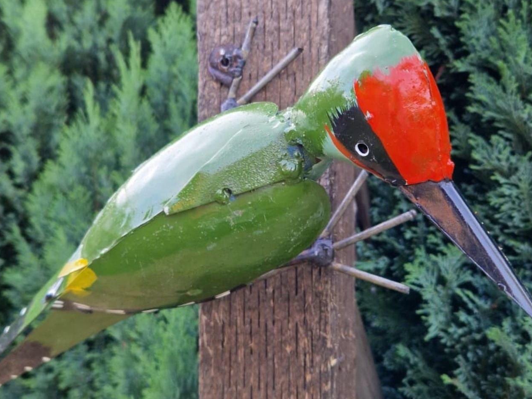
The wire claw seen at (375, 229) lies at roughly 54.4 cm from the camera.
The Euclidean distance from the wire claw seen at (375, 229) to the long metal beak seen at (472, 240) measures 10.0 cm.
